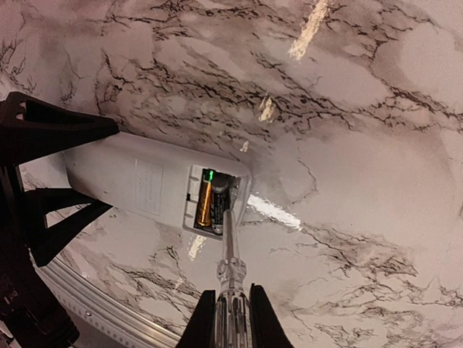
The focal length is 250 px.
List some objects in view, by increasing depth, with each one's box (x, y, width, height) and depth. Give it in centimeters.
1. black and gold battery: [211, 174, 19, 61]; 14.5 cm
2. black and gold battery: [196, 170, 18, 58]; 15.6 cm

